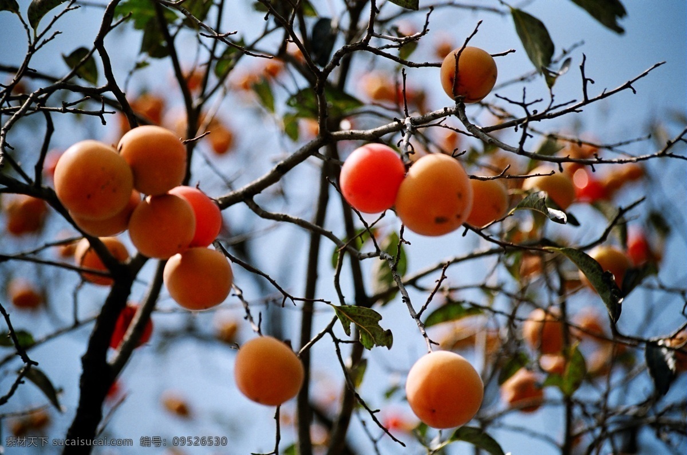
Input: distance camera the sunlit fruit at (443,389)
(in centimeters)
Output: 67.3 centimeters.
Input: Can you tell how far the green leaf at (596,279) is from the camera (centimeters)?
Output: 72.4 centimeters.
Input: The persimmon at (434,196) further away than the spot at (90,391)?
Output: No.
